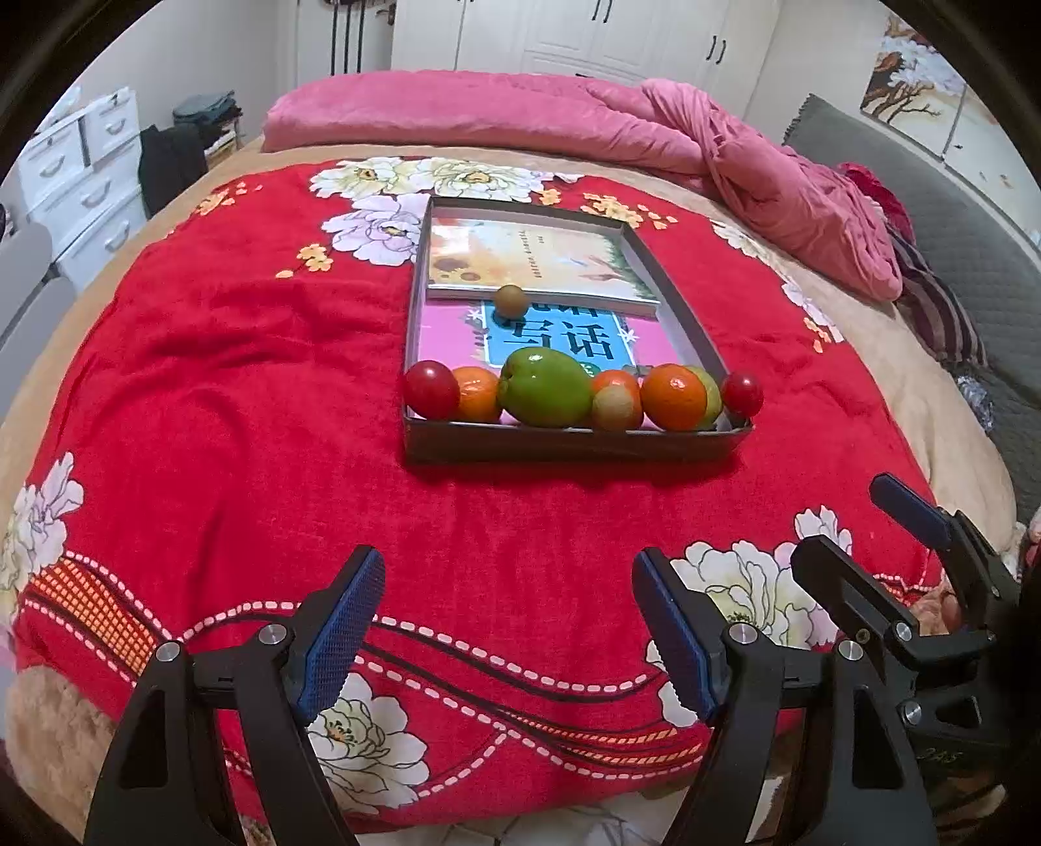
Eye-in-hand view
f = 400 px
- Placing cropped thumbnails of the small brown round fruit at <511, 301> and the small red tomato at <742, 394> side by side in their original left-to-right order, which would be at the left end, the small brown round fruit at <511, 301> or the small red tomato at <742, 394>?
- the small brown round fruit
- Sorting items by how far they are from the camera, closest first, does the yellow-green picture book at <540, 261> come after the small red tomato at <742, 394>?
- yes
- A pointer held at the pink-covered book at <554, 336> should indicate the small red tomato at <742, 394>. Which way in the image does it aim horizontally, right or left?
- right
